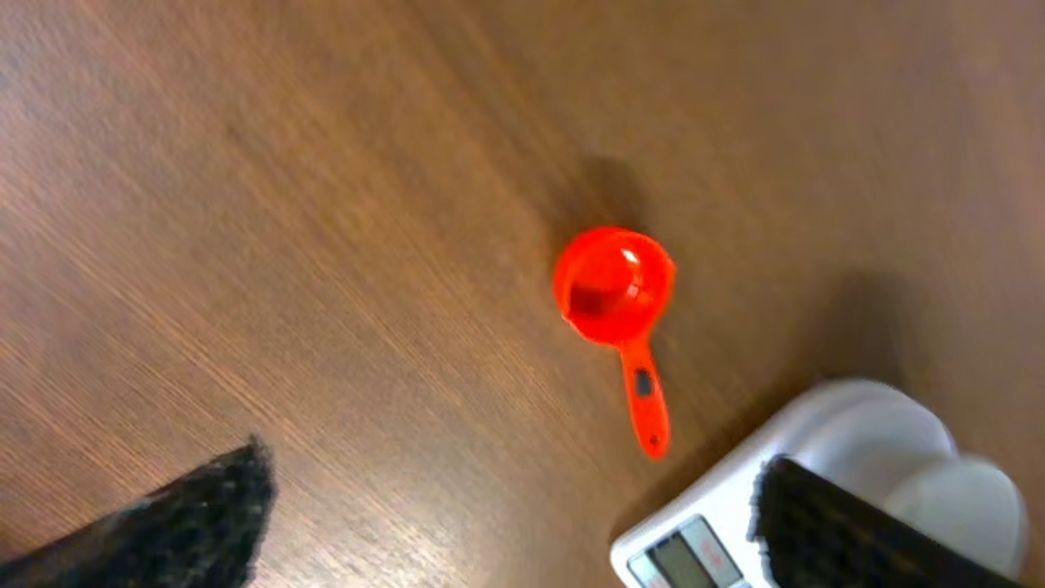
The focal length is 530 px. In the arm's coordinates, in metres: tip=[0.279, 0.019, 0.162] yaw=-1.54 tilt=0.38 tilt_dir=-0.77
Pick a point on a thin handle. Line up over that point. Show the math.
Thin handle: at (647, 405)
Where the gripper would land: (423, 292)
Gap right in the picture ≈ 0.124 m
Gap up in the picture ≈ -0.070 m
Picture right, in the arm's axes = (cos(yaw), sin(yaw)) = (cos(-1.54), sin(-1.54)) = (0.031, -1.000)
Picture up, in the arm's axes = (-sin(yaw), cos(yaw)) = (1.000, 0.031)
Move = gap right × picture right + gap up × picture up = 0.124 × (0.031, -1.000) + (-0.070) × (1.000, 0.031) = (-0.066, -0.126) m
Target = tip + move = (0.279, 0.019) + (-0.066, -0.126) = (0.213, -0.107) m
Length of the move = √((-0.066)² + (-0.126)²) = 0.142 m
Lined up before the move (within 0.02 m)? 0.142 ≥ 0.02, so no
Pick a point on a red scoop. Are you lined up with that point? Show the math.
Red scoop: at (614, 270)
Where the gripper would land: (423, 292)
Gap right in the picture ≈ 0.098 m
Gap up in the picture ≈ 0.010 m
Picture right, in the arm's axes = (cos(yaw), sin(yaw)) = (cos(-1.54), sin(-1.54)) = (0.031, -1.000)
Picture up, in the arm's axes = (-sin(yaw), cos(yaw)) = (1.000, 0.031)
Move = gap right × picture right + gap up × picture up = 0.098 × (0.031, -1.000) + 0.010 × (1.000, 0.031) = (0.013, -0.098) m
Target = tip + move = (0.279, 0.019) + (0.013, -0.098) = (0.292, -0.079) m
Length of the move = √(0.013² + (-0.098)²) = 0.099 m
Lined up (within 0.02 m)? 0.099 ≥ 0.02, so no
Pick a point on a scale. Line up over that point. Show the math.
Scale: at (861, 435)
Where the gripper would land: (423, 292)
Gap right in the picture ≈ 0.252 m
Gap up in the picture ≈ -0.090 m
Picture right, in the arm's axes = (cos(yaw), sin(yaw)) = (cos(-1.54), sin(-1.54)) = (0.031, -1.000)
Picture up, in the arm's axes = (-sin(yaw), cos(yaw)) = (1.000, 0.031)
Move = gap right × picture right + gap up × picture up = 0.252 × (0.031, -1.000) + (-0.090) × (1.000, 0.031) = (-0.082, -0.255) m
Target = tip + move = (0.279, 0.019) + (-0.082, -0.255) = (0.197, -0.236) m
Length of the move = √((-0.082)² + (-0.255)²) = 0.268 m
Lined up before the move (within 0.02 m)? 0.268 ≥ 0.02, so no
